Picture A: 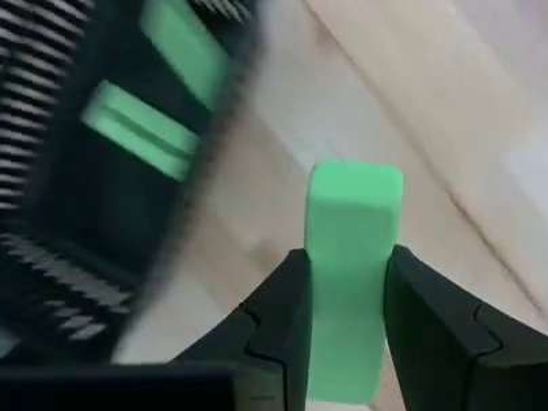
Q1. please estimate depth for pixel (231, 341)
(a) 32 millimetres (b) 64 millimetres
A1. (b) 64 millimetres

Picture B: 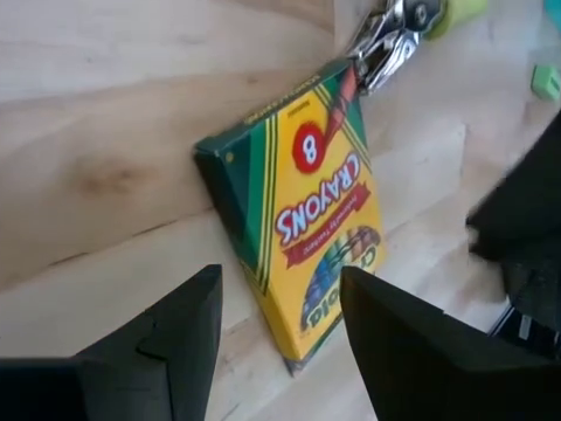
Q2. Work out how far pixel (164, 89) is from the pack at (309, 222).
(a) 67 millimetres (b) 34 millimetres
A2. (a) 67 millimetres

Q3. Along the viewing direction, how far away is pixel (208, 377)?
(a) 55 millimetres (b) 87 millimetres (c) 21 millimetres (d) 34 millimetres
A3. (b) 87 millimetres

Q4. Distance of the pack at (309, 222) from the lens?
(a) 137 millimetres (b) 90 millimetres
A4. (a) 137 millimetres

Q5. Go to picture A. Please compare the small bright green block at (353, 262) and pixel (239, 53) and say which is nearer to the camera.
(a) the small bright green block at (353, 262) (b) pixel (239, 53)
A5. (a) the small bright green block at (353, 262)

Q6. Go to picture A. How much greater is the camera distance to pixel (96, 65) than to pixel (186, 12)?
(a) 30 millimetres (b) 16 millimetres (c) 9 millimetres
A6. (a) 30 millimetres

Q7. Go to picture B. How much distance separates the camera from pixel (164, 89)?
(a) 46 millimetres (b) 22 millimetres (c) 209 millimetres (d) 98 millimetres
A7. (d) 98 millimetres

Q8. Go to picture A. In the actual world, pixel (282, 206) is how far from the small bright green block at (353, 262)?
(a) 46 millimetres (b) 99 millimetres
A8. (b) 99 millimetres

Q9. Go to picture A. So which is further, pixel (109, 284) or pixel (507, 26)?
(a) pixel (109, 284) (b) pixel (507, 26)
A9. (a) pixel (109, 284)

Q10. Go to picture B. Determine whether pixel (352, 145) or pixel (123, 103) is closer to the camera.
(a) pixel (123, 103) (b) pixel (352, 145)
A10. (a) pixel (123, 103)

